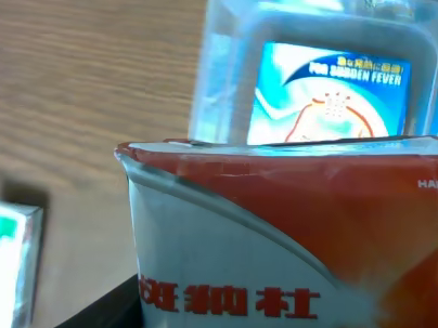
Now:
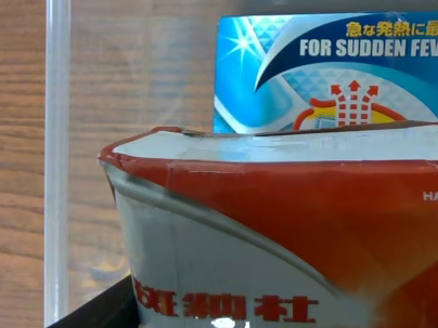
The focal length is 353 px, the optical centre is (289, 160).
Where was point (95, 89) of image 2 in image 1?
[175, 68]
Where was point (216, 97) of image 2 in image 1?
[256, 87]
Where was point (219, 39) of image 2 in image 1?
[264, 54]
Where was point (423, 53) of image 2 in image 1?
[378, 80]
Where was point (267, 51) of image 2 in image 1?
[290, 65]
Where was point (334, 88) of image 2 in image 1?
[326, 93]
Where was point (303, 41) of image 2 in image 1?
[311, 63]
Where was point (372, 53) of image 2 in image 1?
[350, 76]
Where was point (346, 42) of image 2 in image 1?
[336, 68]
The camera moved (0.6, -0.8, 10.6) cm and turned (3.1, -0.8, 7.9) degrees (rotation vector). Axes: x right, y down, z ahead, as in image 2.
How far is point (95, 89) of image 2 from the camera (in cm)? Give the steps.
Same point in image 1: (175, 68)
Lens distortion: small
Without the rotation = (175, 68) rotated by (-3.1, 0.8, -7.9) degrees = (172, 104)
Parallax in x = 172 − 95 = 77 px
Pixels from centre = 172 − 289 = -117 px
Depth = (focal length × move right − pixels from centre × move ahead) ÷ parallax = (353 × 0.6 − (-117) × 10.6) ÷ 77 = (211.8 − (-1240.2)) ÷ 77 = 1452 ÷ 77 = 18.9 cm
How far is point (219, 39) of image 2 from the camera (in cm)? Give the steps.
Same point in image 1: (264, 54)
Lens distortion: small
Without the rotation = (264, 54) rotated by (-3.1, 0.8, -7.9) degrees = (256, 79)
Parallax in y = 79 − 39 = 40 px
Pixels from centre = 79 − 160 = -81 px
Depth = (focal length × move down − pixels from centre × move ahead) ÷ parallax = (353 × (-0.8) − (-81) × 10.6) ÷ 40 = (-282.4 − (-858.6)) ÷ 40 = 576.2 ÷ 40 = 14.4 cm
